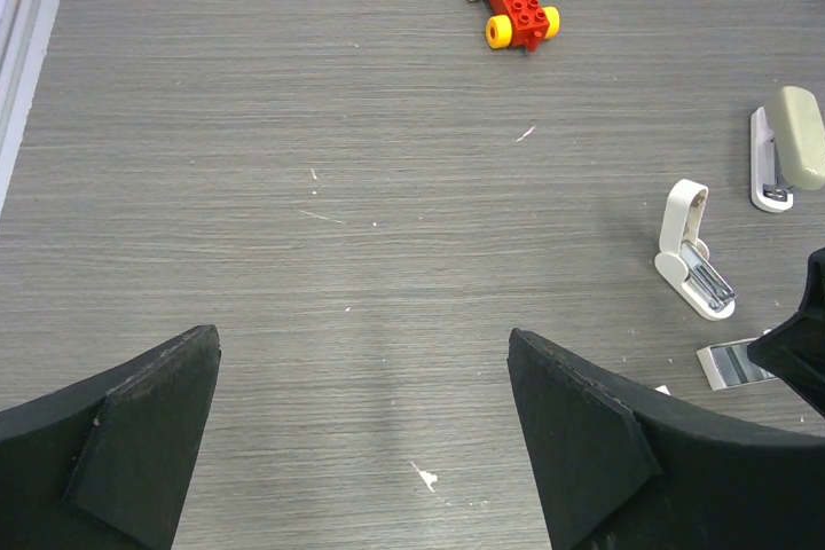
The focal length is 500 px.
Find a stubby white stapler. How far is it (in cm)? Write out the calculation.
Position in the image: (683, 266)
Opposite edges: (654, 262), (707, 248)
Size in pixels = sqrt((707 - 654)^2 + (262 - 248)^2) = 55 px
Real size ≈ 4.3 cm
Distance from the camera = focal length * real size / size in pixels = 500 * 4.3 / 55 = 39.1 cm
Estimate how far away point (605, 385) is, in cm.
9.6
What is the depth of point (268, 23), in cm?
46.2
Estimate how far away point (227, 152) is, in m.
0.408
